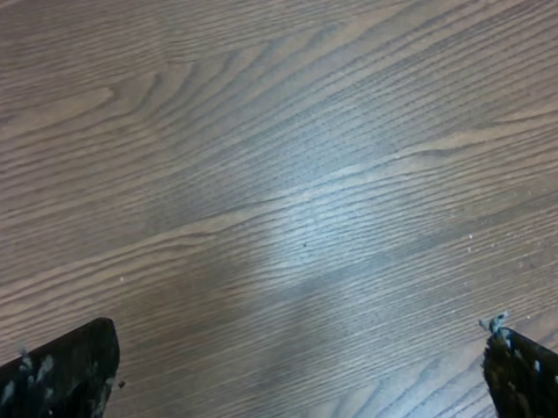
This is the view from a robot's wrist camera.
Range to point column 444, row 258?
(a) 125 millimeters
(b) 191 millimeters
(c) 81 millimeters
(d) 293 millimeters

d

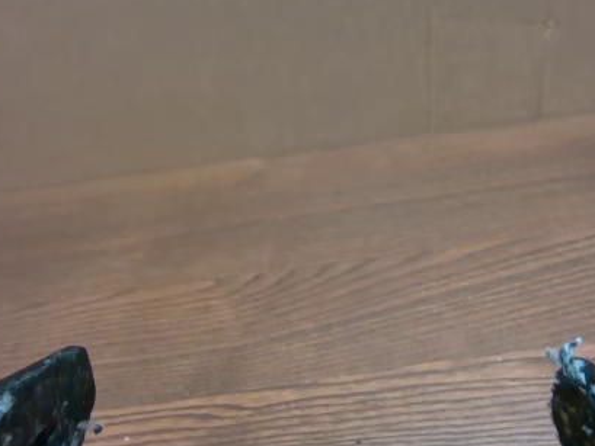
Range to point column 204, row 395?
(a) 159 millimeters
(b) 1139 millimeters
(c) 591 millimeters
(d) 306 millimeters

d

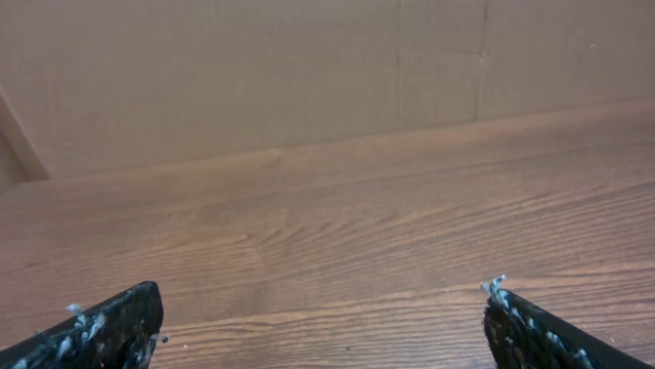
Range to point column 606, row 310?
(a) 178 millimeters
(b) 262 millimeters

b

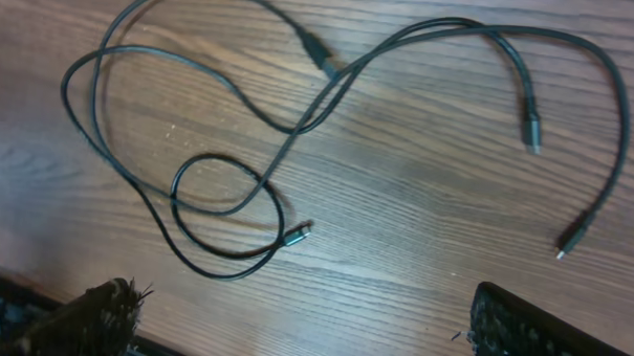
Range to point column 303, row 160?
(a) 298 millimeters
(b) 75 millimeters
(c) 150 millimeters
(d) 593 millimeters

a

